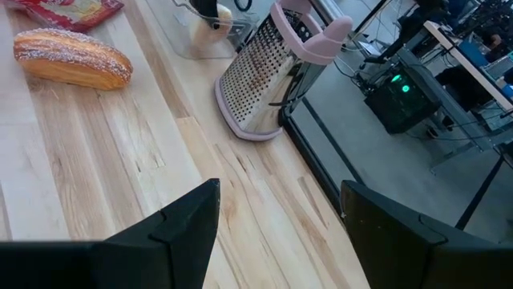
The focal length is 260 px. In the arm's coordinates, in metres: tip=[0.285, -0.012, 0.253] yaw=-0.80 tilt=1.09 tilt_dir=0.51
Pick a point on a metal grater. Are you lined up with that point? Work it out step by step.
Metal grater: at (268, 72)
Going straight down, the gripper lands: below the picture
Offset right in the picture: about 0.069 m
Offset up in the picture: about 0.281 m
Picture right, in the arm's axes = (cos(yaw), sin(yaw)) = (cos(-0.80), sin(-0.80)) = (0.697, -0.717)
Picture up, in the arm's axes = (-sin(yaw), cos(yaw)) = (0.717, 0.697)
Move = offset right * picture right + offset up * picture up = 0.069 * (0.697, -0.717) + 0.281 * (0.717, 0.697) = (0.250, 0.146) m
Goal = tip + move = (0.285, -0.012) + (0.250, 0.146) = (0.535, 0.134) m
Distance to move = sqrt(0.250^2 + 0.146^2) = 0.290 m
Lined up (within 0.02 m)? 0.290 >= 0.02, so no
